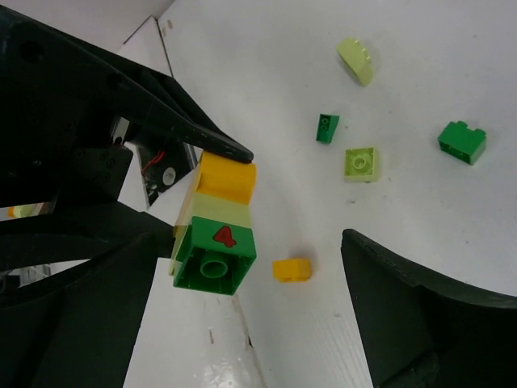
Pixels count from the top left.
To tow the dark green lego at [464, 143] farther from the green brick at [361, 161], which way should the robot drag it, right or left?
right

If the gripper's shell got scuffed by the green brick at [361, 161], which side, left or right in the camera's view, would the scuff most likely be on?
right

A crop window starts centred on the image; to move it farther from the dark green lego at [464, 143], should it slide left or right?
left

